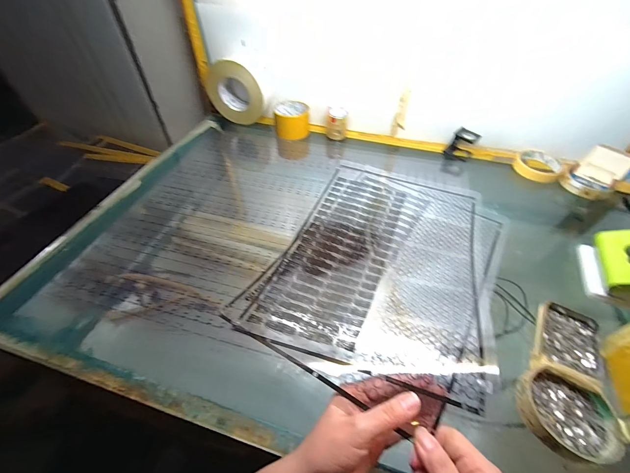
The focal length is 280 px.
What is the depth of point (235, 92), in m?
0.64
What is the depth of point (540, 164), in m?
0.57
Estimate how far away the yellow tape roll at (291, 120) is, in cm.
66.4
